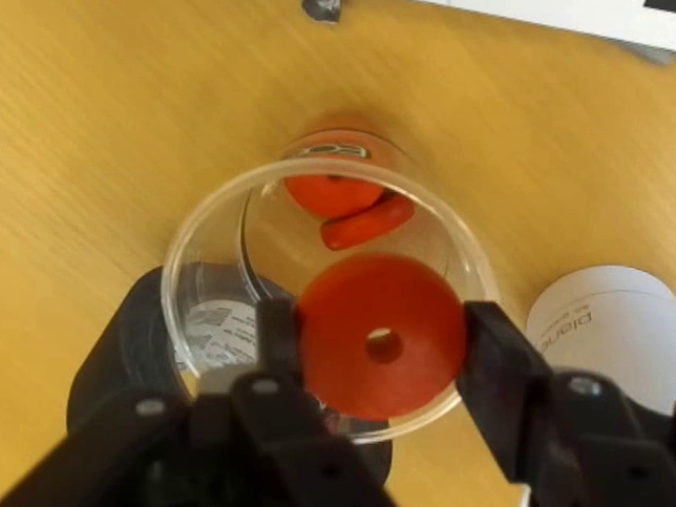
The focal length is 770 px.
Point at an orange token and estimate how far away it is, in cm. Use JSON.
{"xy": [379, 307], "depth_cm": 15.9}
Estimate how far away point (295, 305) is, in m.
0.17
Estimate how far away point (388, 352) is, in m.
0.16
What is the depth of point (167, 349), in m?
0.27
